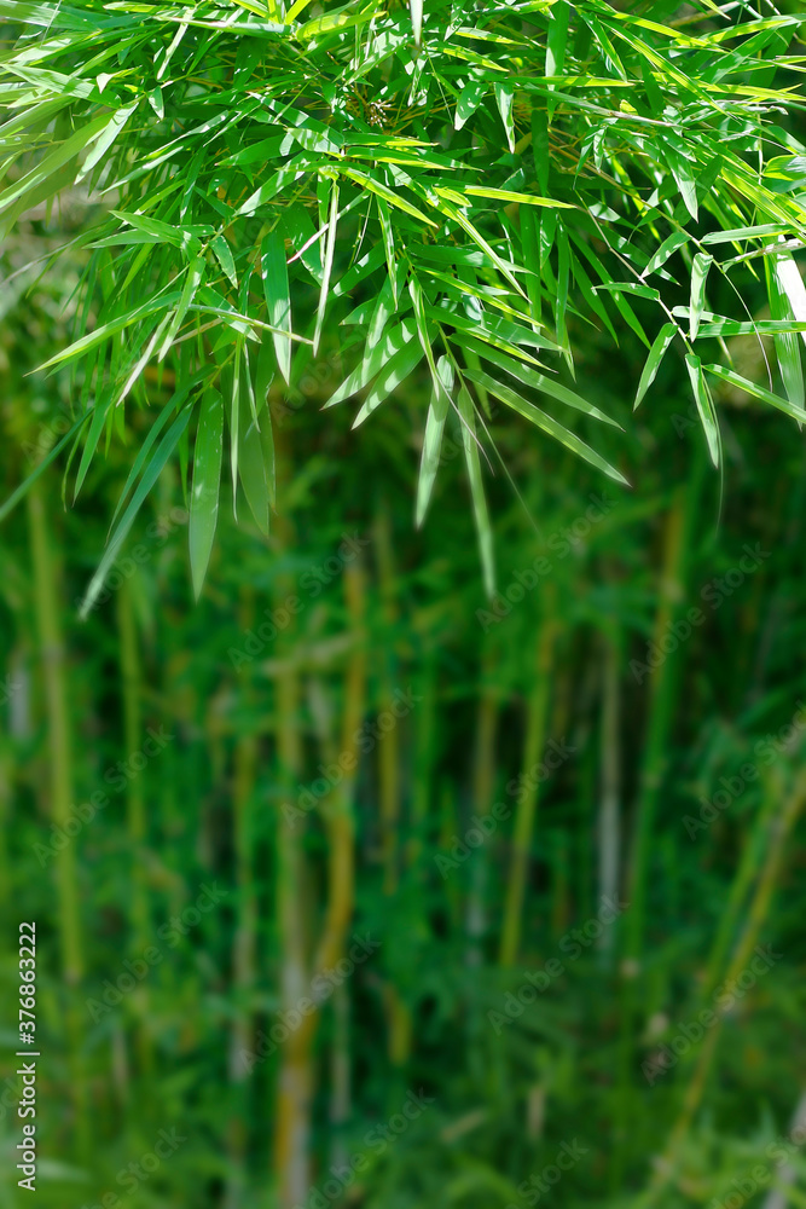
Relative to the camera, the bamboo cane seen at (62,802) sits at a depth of 4.7 metres.
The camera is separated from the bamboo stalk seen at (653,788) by 4.7 metres.
